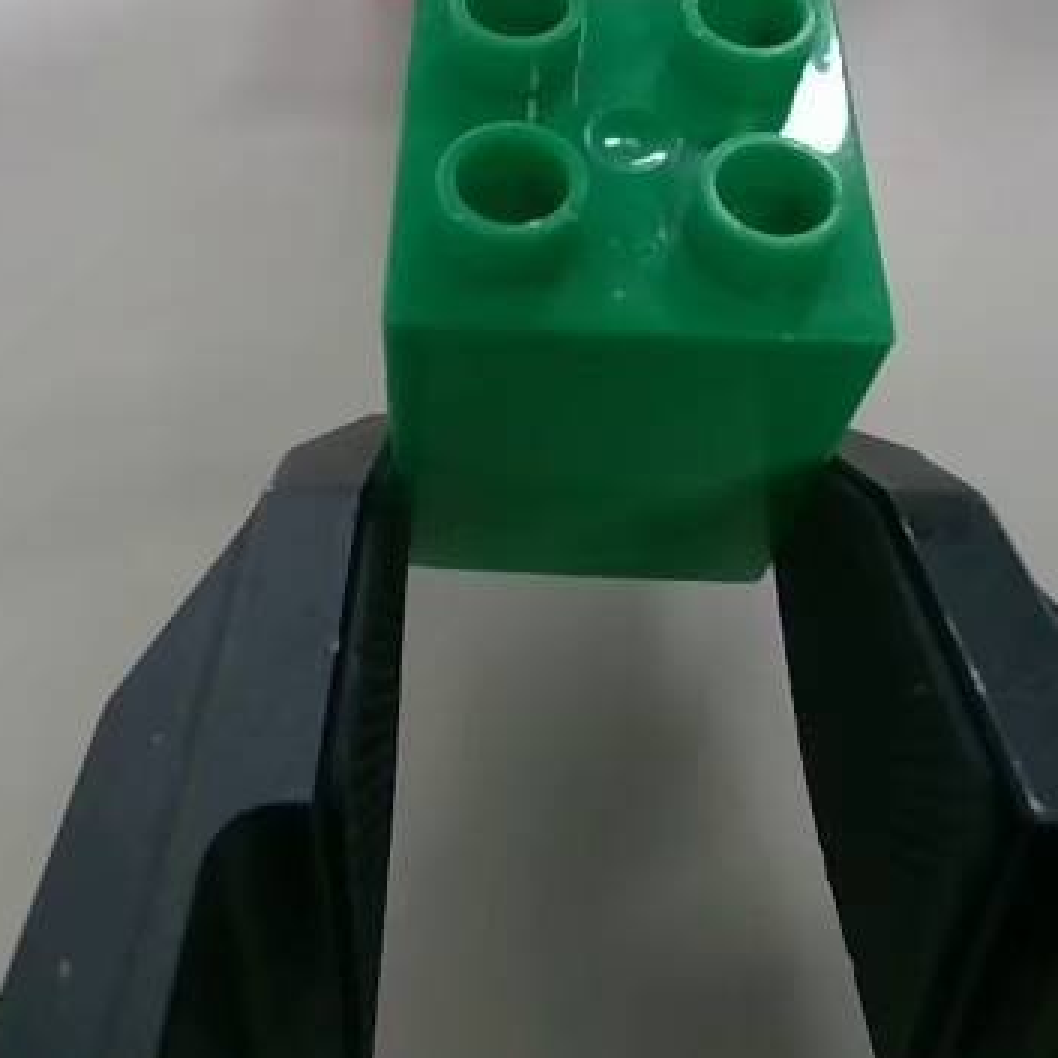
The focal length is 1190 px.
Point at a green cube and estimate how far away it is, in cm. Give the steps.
Location: (636, 280)
Edges: (388, 257), (885, 283)
Span in the image = √((885 - 388)² + (283 - 257)²) = 498 px
Real span ≈ 3.3 cm
Distance from the camera = focal length · real span / span in the image = 1190 · 3.3 / 498 = 7.9 cm
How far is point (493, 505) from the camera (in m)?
0.091
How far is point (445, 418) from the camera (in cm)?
8.4
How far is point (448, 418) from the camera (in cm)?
8.4
